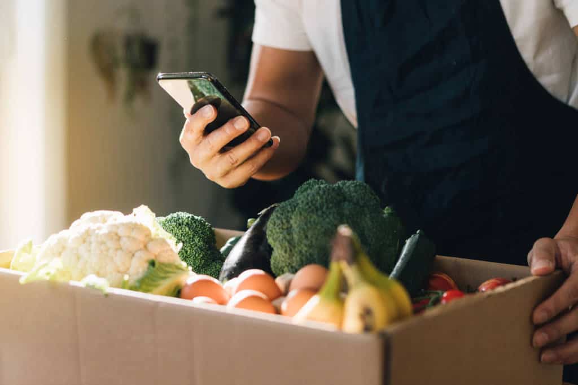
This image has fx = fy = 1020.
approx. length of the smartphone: 15.3 cm.
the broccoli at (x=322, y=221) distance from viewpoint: 108.8 cm.
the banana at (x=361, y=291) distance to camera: 82.7 cm.
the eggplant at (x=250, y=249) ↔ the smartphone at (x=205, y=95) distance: 18.5 cm.
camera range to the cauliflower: 104.0 cm.
